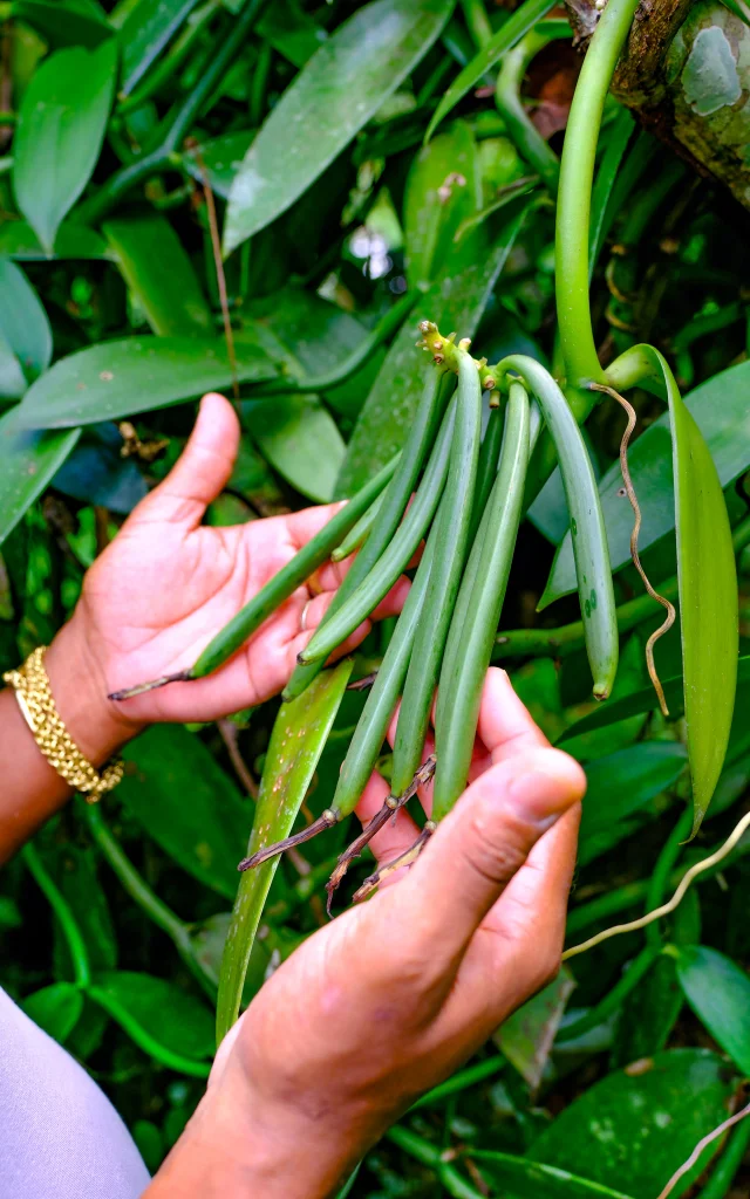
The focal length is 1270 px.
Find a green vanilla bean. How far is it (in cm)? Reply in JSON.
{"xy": [442, 580], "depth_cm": 44.8}
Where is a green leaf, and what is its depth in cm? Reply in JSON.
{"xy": [701, 581], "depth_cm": 43.3}
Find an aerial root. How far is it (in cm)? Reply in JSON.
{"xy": [634, 546], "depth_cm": 45.9}
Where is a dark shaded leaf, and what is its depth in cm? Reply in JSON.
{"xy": [135, 378], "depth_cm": 62.2}
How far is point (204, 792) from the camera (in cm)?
71.0
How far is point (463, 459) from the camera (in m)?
0.453
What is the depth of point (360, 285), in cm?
75.2
